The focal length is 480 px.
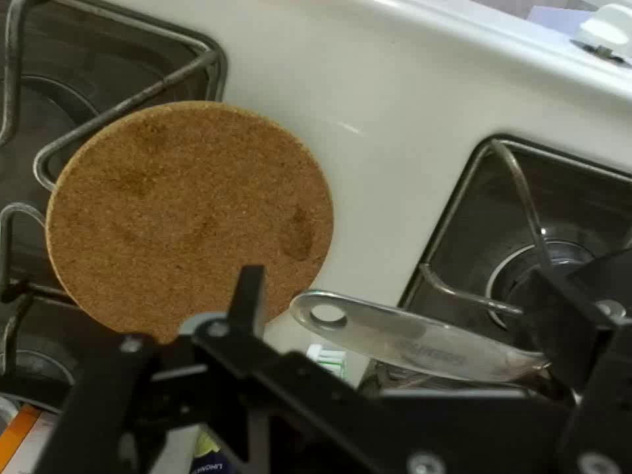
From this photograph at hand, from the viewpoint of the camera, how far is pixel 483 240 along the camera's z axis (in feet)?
1.169

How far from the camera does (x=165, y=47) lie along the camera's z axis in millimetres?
291

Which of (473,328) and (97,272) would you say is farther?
(473,328)

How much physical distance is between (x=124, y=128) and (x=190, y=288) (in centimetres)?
11.9

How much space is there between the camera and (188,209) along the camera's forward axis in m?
0.302

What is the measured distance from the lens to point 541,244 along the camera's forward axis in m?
0.341

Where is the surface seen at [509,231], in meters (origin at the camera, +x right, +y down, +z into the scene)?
(0.139, -0.004, 0.351)

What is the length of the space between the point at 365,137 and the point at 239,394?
9.69 inches

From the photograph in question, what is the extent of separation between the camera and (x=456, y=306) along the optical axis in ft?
1.257

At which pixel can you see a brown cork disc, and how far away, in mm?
(187, 216), 305 mm

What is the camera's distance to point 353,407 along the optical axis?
0.275 ft

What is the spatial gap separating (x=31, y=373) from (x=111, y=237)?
17.8 centimetres

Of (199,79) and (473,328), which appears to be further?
(473,328)

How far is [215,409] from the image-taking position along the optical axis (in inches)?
4.56

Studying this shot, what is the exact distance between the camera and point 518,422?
0.091 meters

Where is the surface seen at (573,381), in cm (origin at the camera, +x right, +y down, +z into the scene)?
(7.1, 4.0, 13.5)

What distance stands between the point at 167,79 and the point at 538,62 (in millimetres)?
225

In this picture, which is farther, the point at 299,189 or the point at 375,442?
the point at 299,189
